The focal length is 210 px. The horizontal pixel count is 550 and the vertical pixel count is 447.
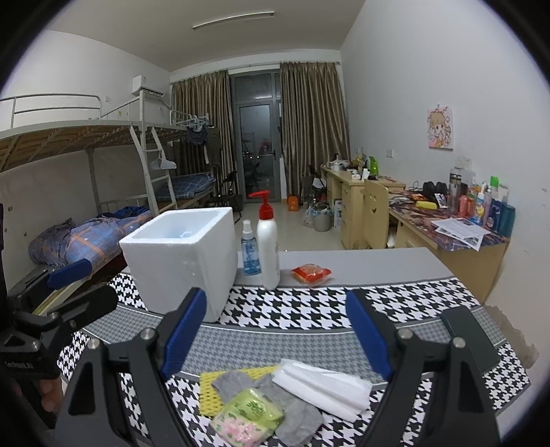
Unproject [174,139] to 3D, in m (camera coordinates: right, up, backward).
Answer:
(-1.808, 1.695, -3.205)

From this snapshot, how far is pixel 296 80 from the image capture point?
3045 millimetres

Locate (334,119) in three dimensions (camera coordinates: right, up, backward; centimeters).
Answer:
(105.3, 206.2, -327.6)

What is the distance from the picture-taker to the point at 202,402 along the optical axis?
0.617ft

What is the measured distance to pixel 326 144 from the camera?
3.484 meters

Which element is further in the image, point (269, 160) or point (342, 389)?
point (269, 160)

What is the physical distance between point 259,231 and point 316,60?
13.527 feet

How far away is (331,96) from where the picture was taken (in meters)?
3.113

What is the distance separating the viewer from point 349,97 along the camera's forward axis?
290.4 cm

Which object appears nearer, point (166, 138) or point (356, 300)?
point (356, 300)

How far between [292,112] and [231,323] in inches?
148.50

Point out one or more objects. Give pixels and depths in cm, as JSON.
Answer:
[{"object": "white foam box", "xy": [182, 261], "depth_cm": 29.1}, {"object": "green tissue pack", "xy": [250, 413], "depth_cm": 16.5}, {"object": "blue spray bottle", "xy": [249, 250], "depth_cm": 46.7}, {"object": "yellow sponge cloth", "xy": [206, 388], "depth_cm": 20.8}, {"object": "houndstooth mat", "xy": [292, 305], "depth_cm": 37.9}, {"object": "grey sock", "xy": [292, 409], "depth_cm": 17.9}]

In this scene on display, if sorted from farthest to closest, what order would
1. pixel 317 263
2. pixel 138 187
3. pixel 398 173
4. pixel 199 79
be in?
pixel 199 79 → pixel 138 187 → pixel 398 173 → pixel 317 263

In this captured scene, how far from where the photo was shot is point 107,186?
207.2 centimetres

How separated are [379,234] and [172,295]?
42.99 inches

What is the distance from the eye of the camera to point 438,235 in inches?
23.96

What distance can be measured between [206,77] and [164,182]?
2188 mm

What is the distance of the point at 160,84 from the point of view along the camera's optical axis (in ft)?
9.227
